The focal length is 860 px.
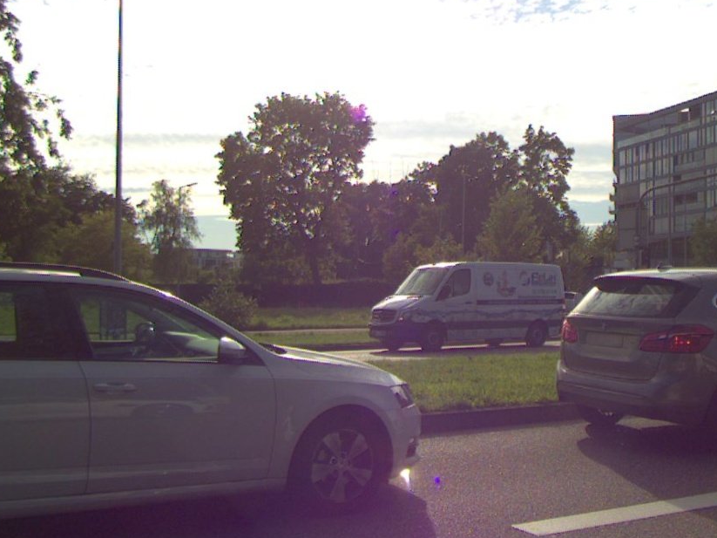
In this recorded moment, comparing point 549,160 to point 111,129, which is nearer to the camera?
point 111,129

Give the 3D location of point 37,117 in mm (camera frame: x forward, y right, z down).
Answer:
(21566, -7869, -3599)

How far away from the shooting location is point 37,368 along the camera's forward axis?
4.51 meters

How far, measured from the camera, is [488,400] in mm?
8732

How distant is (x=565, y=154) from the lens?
75.2m

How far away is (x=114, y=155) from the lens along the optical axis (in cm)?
2229

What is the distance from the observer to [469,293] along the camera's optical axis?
885 inches

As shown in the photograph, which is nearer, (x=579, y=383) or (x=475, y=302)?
(x=579, y=383)

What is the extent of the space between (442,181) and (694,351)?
72.4m

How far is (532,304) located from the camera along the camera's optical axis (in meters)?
23.7

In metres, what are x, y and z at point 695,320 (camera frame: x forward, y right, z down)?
(7.06, 2.83, 0.42)

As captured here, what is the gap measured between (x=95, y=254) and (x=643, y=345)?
76.8 m

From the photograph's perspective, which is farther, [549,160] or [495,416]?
[549,160]

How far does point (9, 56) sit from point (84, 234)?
63215 mm

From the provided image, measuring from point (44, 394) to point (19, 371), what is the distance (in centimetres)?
17

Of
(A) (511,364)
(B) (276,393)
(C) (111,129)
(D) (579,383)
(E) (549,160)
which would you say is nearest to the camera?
(B) (276,393)

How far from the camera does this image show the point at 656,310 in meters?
7.17

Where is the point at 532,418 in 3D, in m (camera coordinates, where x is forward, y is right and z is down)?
(8.49, 1.75, 1.43)

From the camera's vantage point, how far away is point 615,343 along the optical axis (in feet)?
24.5

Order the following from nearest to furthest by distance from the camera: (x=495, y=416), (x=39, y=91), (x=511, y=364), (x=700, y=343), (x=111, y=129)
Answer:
(x=700, y=343), (x=495, y=416), (x=511, y=364), (x=39, y=91), (x=111, y=129)

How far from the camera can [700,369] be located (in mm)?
7028

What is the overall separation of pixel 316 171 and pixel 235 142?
8181 mm

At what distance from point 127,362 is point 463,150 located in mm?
74547
